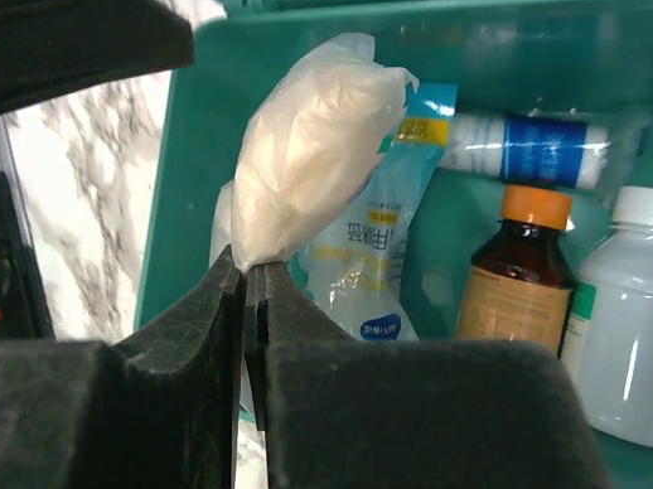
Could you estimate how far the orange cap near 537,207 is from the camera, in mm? about 217 millimeters
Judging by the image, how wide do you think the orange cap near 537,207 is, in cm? about 1.6 centimeters
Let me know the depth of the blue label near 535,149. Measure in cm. about 22.5 centimeters
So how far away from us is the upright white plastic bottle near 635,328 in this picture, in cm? about 19.0 centimeters
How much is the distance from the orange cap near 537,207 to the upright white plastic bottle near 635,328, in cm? about 5.9 centimeters
